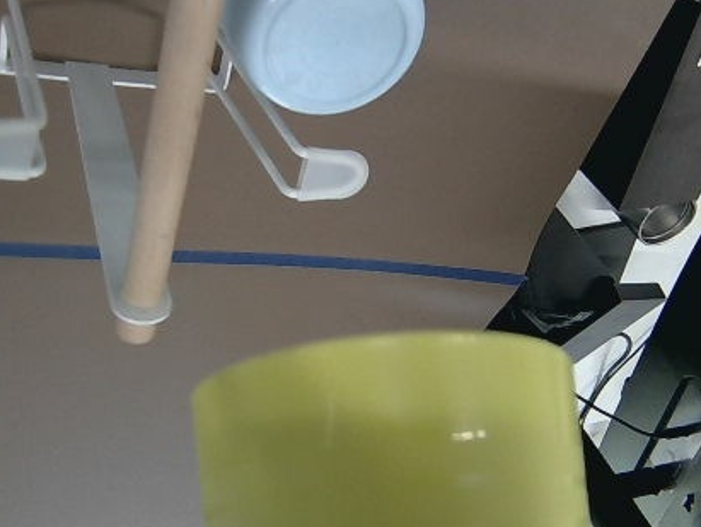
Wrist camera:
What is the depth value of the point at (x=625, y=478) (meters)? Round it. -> 0.68
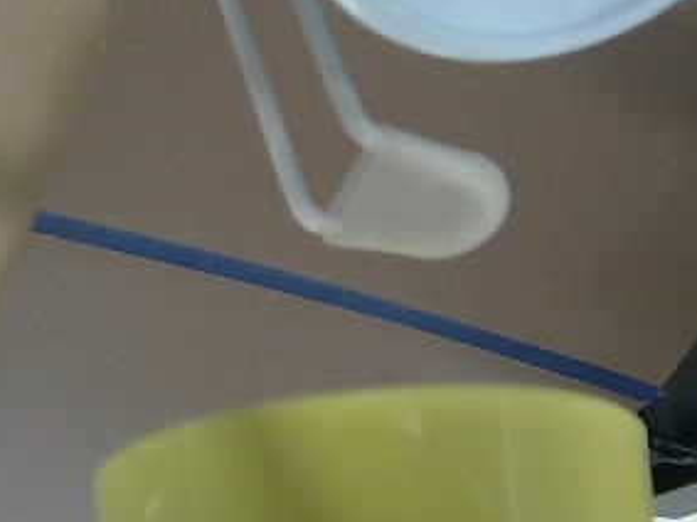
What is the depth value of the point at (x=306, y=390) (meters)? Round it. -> 0.45
